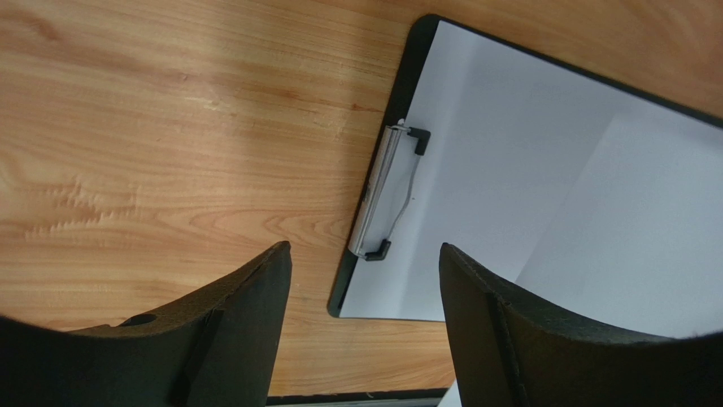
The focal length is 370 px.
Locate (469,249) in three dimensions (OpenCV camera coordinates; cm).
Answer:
(8.0, 3.2, 28.5)

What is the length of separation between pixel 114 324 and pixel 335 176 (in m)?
0.179

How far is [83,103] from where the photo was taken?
181 millimetres

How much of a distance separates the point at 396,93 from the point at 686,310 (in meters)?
0.425

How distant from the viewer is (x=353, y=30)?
194mm

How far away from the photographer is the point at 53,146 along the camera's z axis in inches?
7.34

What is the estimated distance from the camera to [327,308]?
0.915ft

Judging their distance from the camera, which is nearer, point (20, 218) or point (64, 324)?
point (20, 218)

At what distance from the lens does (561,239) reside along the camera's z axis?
30.4 cm

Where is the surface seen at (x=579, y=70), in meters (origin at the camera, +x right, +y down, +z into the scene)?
(0.138, -0.089, 0.236)

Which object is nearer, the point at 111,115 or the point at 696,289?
the point at 111,115

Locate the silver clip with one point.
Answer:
[374, 191]

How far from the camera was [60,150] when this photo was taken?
18.8cm

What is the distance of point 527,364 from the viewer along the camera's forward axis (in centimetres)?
6.8

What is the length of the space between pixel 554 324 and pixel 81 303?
0.273 meters

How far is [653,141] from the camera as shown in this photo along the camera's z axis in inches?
10.95

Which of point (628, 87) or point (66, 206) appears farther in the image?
point (628, 87)

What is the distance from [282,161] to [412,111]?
0.084 metres
